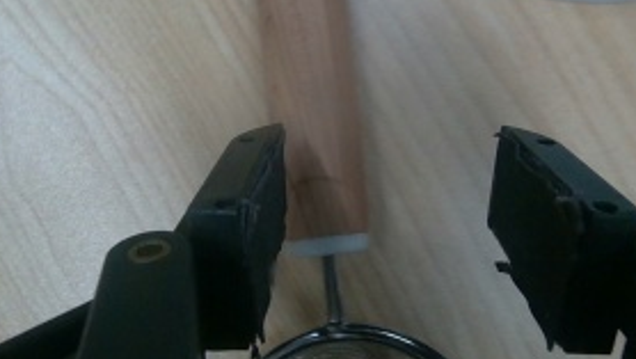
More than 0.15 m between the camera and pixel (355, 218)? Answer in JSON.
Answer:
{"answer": false}
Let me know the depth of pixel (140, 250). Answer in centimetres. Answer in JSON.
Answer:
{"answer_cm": 7.0}
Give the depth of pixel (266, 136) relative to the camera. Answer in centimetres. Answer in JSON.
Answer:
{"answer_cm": 10.1}
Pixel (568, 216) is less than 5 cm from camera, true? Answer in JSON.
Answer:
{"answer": false}
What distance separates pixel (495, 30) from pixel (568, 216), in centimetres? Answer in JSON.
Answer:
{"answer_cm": 9.3}
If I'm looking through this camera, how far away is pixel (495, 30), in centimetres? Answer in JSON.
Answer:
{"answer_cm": 14.9}
